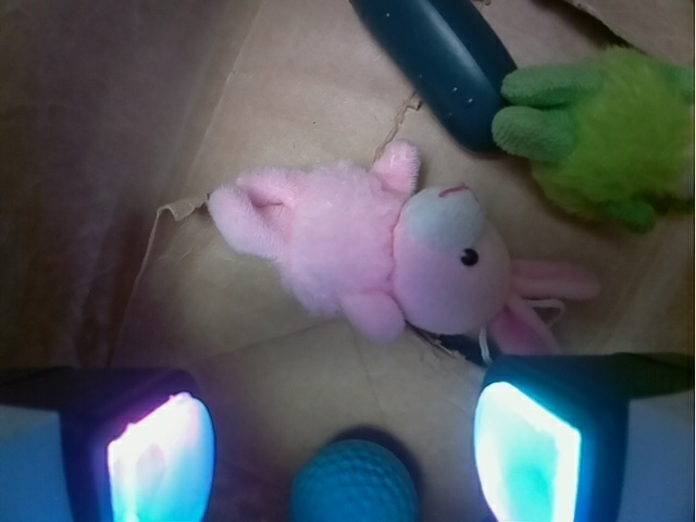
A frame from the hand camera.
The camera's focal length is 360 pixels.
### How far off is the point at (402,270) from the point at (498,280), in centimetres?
Roughly 2.5cm in a straight line.

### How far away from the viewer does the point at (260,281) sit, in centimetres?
The point at (260,281) sits about 12.6cm away.

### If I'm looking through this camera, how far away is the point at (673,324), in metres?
Roughly 0.108m from the viewpoint.

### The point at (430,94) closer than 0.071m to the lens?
no

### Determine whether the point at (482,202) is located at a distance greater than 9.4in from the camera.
no

